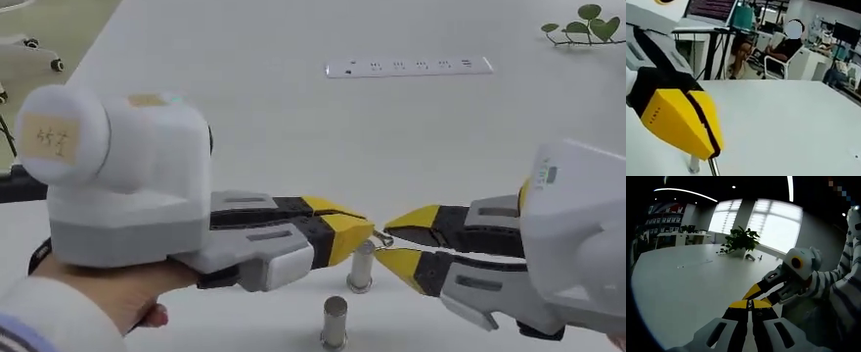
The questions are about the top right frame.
- What depth does the camera see pixel (835, 79) at?
A. 17.1m B. 7.8m C. 3.6m
- C
- If you measured from the camera, would pixel (847, 11) or pixel (789, 13) be closer?
A. pixel (847, 11) B. pixel (789, 13)
- A
- If you stretched a string from pixel (835, 79) straight to pixel (810, 97), how long would it be?
A. 0.9m B. 6.5m C. 1.7m D. 3.3m
- D
- Which is the more distant of pixel (719, 157) and pixel (681, 38)?
A. pixel (681, 38) B. pixel (719, 157)
- A
- Determine whether pixel (697, 23) or pixel (810, 97) is closer to the camera.
A. pixel (810, 97) B. pixel (697, 23)
- B
